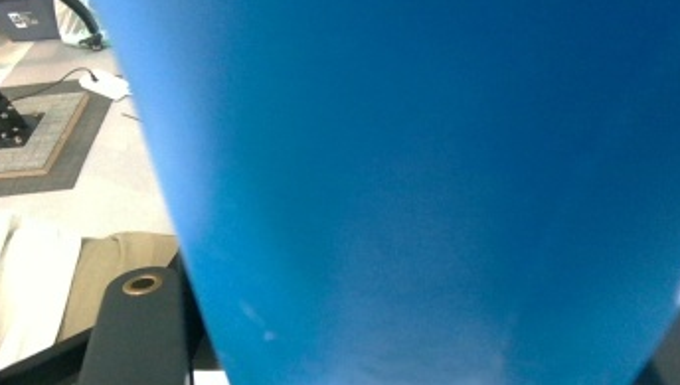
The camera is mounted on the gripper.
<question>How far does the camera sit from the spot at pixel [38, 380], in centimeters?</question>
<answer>Around 7.0 cm.</answer>
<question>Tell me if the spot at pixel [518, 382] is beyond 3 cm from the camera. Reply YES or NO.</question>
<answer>YES.</answer>
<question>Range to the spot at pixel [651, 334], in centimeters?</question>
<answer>Around 6.2 cm.</answer>
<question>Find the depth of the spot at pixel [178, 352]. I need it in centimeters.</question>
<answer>Around 6.5 cm.</answer>
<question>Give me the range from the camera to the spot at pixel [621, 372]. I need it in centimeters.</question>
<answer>Around 6.5 cm.</answer>
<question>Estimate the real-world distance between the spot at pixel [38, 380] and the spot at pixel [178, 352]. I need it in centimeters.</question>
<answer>Around 2.7 cm.</answer>
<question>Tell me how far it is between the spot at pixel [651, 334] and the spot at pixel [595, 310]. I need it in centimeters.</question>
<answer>Around 1.3 cm.</answer>
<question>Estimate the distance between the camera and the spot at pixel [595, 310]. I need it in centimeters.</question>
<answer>Around 5.6 cm.</answer>
